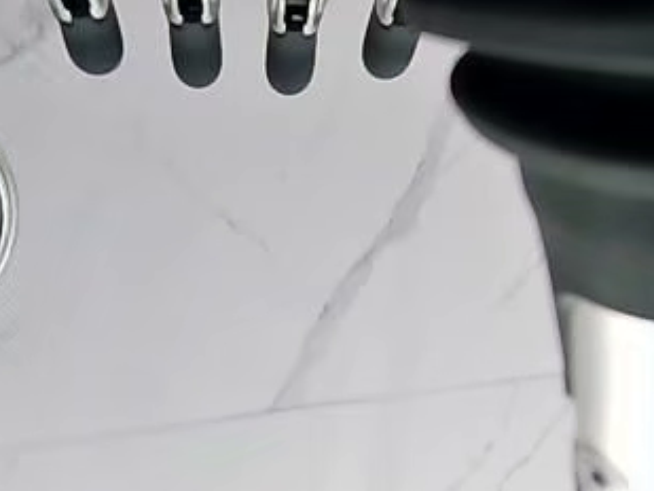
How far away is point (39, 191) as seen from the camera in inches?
24.52

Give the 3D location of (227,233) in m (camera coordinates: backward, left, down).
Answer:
(-0.748, 0.116, -0.014)

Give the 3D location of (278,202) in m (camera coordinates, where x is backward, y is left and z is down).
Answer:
(-0.787, 0.061, -0.053)

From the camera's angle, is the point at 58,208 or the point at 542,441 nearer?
the point at 58,208

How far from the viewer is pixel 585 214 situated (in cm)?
7.2

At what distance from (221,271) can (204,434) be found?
190mm

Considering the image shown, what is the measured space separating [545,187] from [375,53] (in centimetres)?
11.2

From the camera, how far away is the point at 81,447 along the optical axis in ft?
2.226

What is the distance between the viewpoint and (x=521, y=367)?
3.749 feet

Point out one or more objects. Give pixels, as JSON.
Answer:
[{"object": "faucet", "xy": [3, 214]}]

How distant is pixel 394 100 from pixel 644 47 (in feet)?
2.789

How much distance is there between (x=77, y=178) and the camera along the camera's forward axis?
0.642 metres

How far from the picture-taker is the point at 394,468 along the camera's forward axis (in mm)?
972

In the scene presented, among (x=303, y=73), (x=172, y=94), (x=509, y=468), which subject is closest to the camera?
(x=303, y=73)

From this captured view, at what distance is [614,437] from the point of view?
10.0 centimetres

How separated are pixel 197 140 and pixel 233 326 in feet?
0.725

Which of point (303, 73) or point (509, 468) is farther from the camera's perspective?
point (509, 468)

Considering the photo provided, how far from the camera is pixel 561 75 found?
0.218 ft
